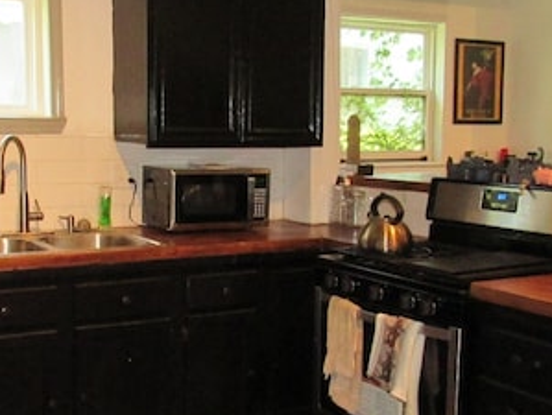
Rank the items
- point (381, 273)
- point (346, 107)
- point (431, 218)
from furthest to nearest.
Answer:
point (346, 107) > point (431, 218) > point (381, 273)

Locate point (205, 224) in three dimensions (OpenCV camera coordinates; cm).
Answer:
(-32, 8, 370)

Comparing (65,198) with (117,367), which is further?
(65,198)

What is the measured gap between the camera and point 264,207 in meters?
3.88

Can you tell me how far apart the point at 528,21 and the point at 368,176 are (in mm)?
2268

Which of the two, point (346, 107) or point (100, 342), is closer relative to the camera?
point (100, 342)

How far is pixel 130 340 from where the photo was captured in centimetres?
320

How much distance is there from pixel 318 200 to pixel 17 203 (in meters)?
1.47

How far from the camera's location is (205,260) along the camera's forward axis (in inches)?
131

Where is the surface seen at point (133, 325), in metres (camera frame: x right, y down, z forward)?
(-0.57, 0.47, 3.21)

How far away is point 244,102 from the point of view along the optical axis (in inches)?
150

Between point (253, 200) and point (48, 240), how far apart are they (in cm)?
96

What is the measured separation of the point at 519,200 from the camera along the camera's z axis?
311 cm

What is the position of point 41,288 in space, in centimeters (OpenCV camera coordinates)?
(-88, 30, 300)

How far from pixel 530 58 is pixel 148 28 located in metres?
3.20

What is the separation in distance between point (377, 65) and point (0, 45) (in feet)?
8.49

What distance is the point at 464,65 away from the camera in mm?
5644

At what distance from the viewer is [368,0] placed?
5.23m

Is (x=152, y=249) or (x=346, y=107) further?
(x=346, y=107)

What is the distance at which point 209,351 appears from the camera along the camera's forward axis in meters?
3.38

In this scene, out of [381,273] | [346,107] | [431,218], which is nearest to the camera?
[381,273]

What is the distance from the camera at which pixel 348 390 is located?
2.99 metres

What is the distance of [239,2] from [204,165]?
786 millimetres
